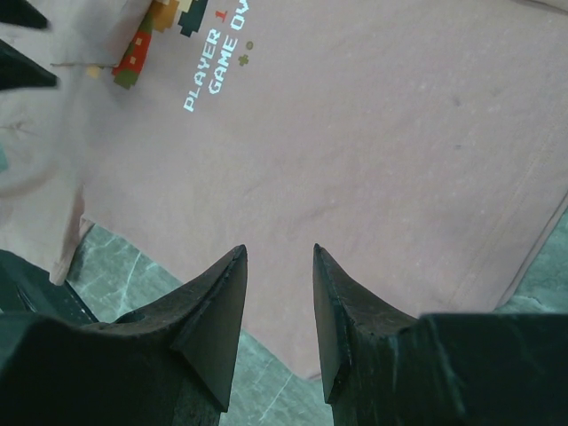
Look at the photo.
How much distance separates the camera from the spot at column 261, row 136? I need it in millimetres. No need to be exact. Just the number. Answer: 313
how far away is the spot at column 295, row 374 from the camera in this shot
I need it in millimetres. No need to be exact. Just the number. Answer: 310
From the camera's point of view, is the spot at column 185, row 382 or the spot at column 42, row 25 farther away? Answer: spot at column 42, row 25
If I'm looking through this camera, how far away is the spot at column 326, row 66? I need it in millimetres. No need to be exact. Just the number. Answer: 286
